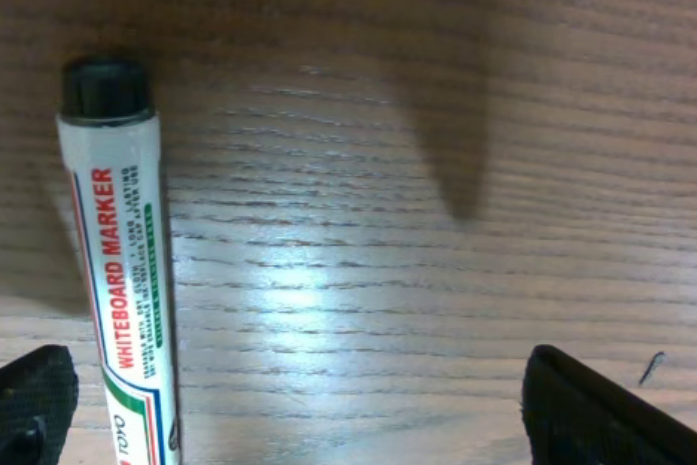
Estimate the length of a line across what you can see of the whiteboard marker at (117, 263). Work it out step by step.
Actual span: about 1.4 cm
Opposite edges: (85, 266), (165, 261)
Span in the image = sqrt((165 - 85)^2 + (266 - 261)^2) = 80 px
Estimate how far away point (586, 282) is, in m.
0.127
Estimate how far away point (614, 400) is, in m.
0.072
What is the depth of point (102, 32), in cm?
8.1
